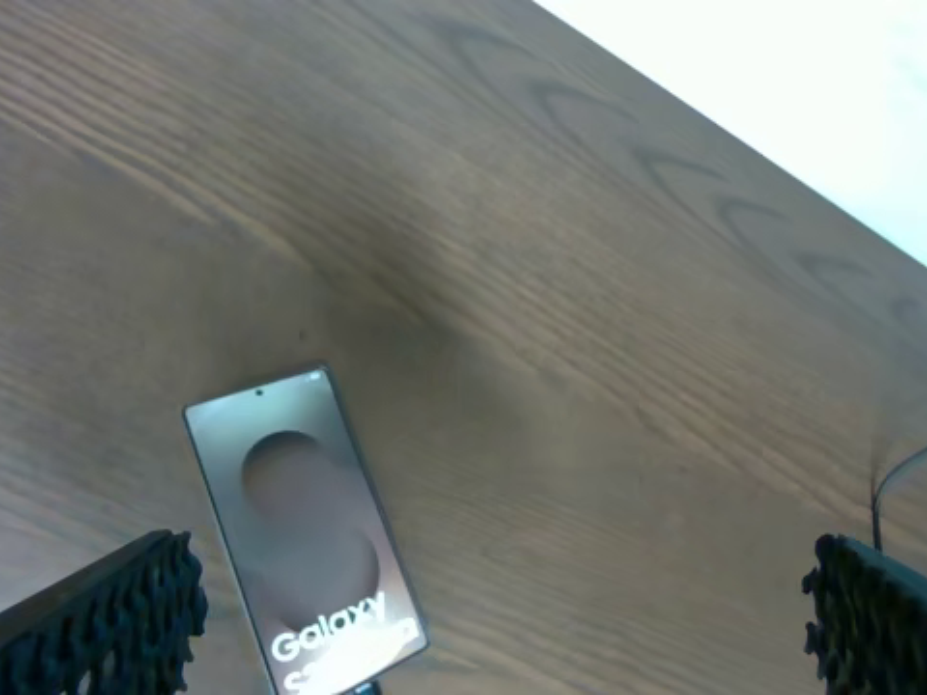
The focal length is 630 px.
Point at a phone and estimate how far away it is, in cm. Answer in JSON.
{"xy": [333, 611], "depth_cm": 31.2}
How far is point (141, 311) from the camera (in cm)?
32.8
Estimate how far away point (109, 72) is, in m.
0.365
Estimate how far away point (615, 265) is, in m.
0.491
